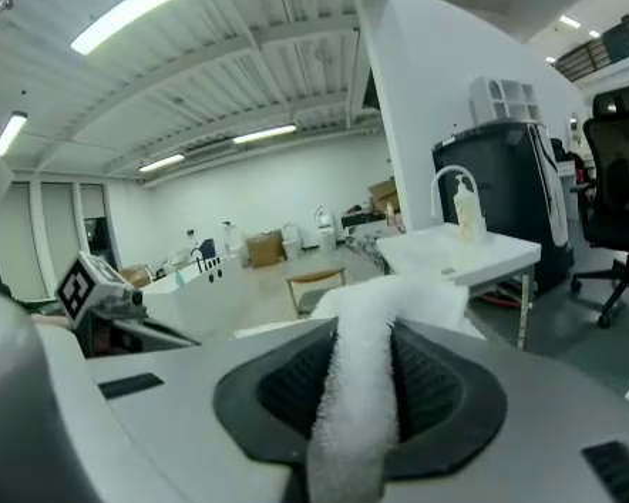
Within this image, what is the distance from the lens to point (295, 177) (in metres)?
5.036

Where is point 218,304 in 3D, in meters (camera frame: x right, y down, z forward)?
(-1.236, 0.687, 2.774)

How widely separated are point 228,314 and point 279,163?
11.978ft

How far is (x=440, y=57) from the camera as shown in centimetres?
158.5

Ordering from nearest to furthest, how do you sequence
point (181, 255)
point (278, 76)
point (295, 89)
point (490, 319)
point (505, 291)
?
point (505, 291) → point (490, 319) → point (278, 76) → point (295, 89) → point (181, 255)

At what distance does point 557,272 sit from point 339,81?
3.635 meters

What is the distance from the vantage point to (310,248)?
5.453m

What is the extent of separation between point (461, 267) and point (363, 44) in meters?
2.403

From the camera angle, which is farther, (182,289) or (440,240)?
(182,289)

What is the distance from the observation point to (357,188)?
194.86 inches

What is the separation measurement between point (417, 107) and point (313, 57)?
6.181 feet

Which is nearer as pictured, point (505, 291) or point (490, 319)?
point (505, 291)

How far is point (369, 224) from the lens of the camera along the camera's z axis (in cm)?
187.0

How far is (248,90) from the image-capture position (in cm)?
268.0

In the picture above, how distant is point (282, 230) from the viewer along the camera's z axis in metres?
5.272

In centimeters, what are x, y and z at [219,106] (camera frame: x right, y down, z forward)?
(-165.0, -225.0, 297.4)

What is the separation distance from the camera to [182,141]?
3.642 metres

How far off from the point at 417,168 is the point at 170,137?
4.622 meters

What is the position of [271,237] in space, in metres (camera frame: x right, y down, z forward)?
(-0.981, -0.308, 4.916)

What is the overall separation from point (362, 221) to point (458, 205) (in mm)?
1634

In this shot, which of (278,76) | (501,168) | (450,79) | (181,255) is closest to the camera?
(501,168)

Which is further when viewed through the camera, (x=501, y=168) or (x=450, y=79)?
(x=450, y=79)

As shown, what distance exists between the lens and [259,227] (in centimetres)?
539.8
